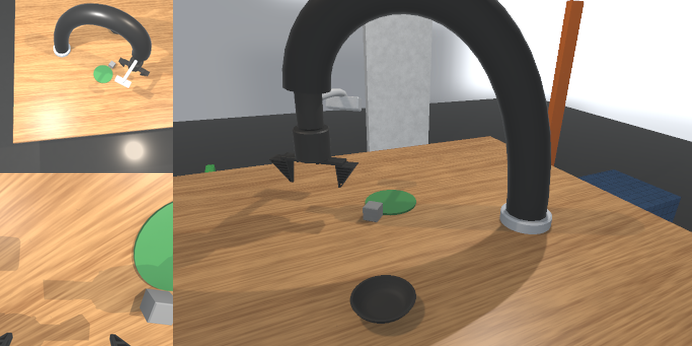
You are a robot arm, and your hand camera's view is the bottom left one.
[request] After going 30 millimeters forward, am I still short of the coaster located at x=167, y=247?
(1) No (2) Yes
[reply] (2)
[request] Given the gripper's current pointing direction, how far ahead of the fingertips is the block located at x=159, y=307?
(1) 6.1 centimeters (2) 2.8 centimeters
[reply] (2)
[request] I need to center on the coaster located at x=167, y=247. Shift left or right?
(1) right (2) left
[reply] (1)
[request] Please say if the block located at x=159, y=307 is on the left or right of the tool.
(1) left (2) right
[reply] (2)
